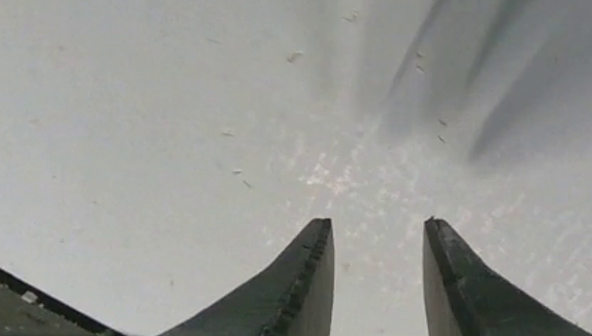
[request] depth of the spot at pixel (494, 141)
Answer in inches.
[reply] 5.6 inches
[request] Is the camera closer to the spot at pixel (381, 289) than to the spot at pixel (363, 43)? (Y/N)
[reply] N
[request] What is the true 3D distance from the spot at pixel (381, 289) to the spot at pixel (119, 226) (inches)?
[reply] 3.7 inches
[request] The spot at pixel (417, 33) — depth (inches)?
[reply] 5.3 inches
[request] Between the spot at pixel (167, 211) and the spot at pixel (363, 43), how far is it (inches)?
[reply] 3.8 inches
